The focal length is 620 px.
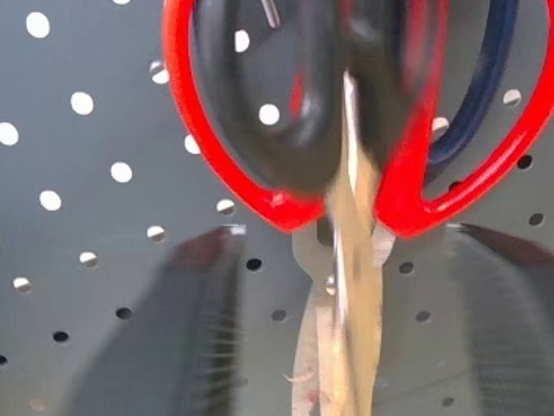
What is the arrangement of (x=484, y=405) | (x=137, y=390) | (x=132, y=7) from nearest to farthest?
(x=137, y=390), (x=484, y=405), (x=132, y=7)

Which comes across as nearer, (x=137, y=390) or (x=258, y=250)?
(x=137, y=390)

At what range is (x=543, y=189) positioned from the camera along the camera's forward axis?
0.190 metres

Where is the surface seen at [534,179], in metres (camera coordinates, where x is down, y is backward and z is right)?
(-0.009, -0.188, 0.079)

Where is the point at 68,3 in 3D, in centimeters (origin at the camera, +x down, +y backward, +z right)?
(-4.9, -14.9, -5.0)

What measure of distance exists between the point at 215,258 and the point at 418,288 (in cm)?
13.2

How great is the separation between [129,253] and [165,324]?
0.116 meters

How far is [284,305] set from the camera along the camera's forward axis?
0.201m

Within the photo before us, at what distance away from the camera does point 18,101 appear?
16.0 cm

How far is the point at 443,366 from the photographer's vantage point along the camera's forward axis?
0.228m

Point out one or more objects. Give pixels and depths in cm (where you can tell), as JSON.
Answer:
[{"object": "red-and-blue-handled scissors", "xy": [509, 76]}, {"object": "small black-handled scissors", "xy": [308, 60], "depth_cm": 9.9}]

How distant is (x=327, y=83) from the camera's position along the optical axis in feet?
0.324

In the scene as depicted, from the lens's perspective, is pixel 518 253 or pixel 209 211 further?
pixel 209 211

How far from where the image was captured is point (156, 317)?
0.076 m

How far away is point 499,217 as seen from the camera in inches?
7.63

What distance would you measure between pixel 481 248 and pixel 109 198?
0.384 ft

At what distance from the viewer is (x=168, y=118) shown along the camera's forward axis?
0.542 ft

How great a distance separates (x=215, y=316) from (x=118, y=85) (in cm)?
10.1
